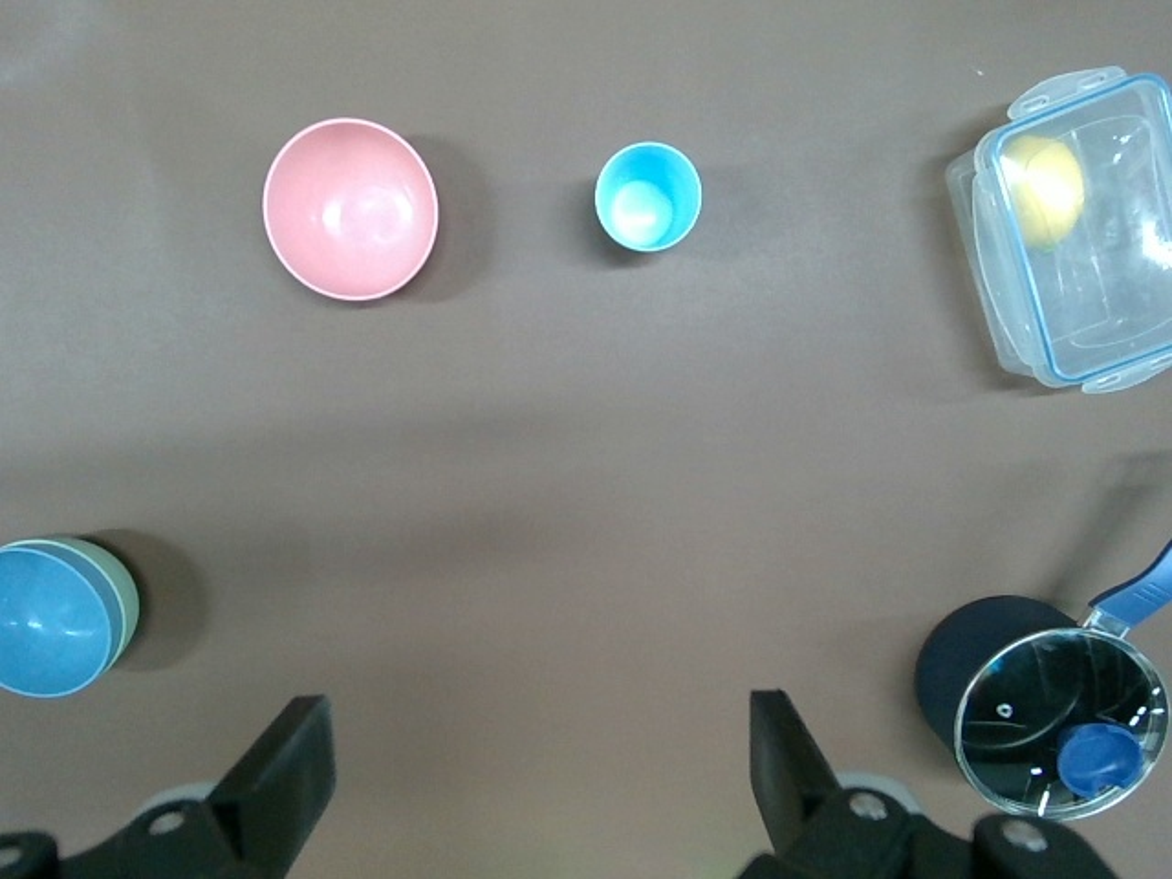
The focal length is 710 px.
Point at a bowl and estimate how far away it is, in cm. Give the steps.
Pixel: (352, 206)
Endpoints: (349, 119), (349, 299)
Span in the image = 299 - 119 = 180 px
Actual span ≈ 13.7 cm
Distance = focal length * actual span / span in the image = 710 * 13.7 / 180 = 54.0 cm
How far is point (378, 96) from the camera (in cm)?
57.4
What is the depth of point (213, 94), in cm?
57.6
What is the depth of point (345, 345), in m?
0.609
